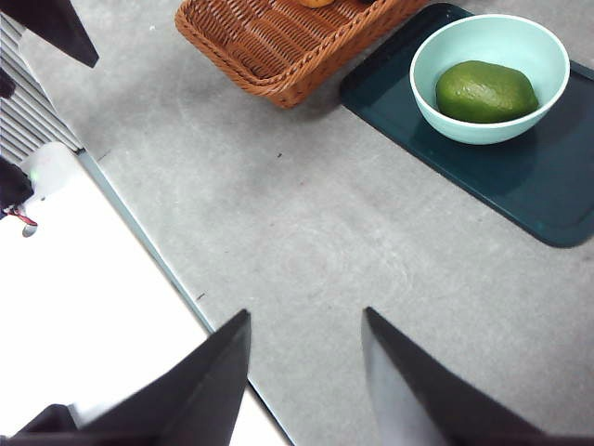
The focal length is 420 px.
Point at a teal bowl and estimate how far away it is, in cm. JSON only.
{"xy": [501, 39], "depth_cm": 36.8}
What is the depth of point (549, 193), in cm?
33.9
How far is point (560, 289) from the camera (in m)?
0.31
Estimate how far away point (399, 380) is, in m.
0.09
